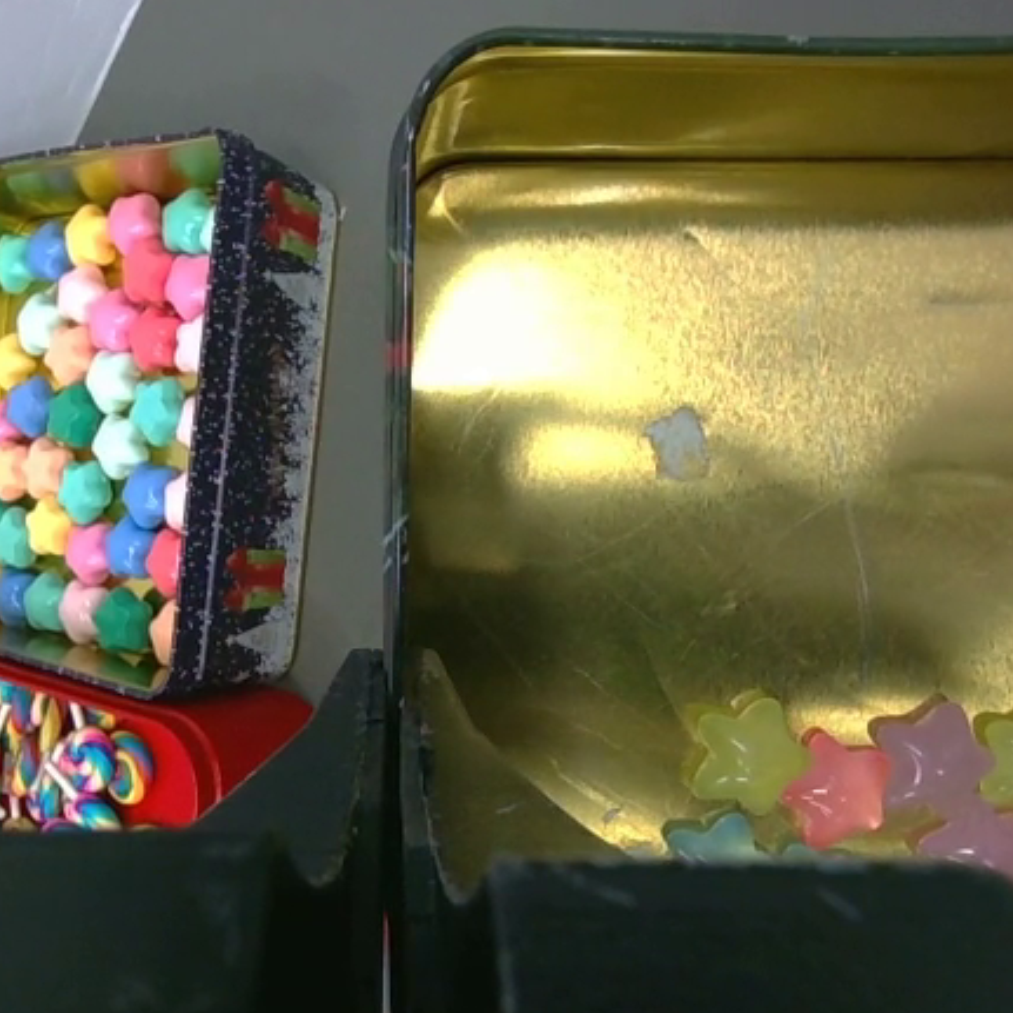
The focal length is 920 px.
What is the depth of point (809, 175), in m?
0.175
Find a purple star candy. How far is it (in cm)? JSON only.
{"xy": [934, 753], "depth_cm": 17.5}
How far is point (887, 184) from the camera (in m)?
0.174
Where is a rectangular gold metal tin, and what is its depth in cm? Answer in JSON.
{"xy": [856, 255], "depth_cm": 17.6}
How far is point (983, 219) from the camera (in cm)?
17.4
